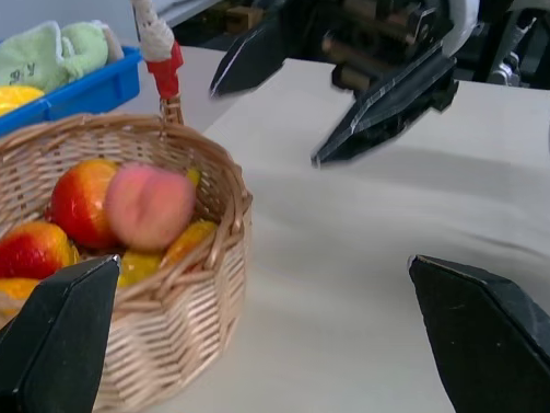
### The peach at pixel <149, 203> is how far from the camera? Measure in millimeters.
Roughly 282 mm from the viewpoint.

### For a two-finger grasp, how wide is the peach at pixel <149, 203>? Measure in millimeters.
It measures about 59 mm.

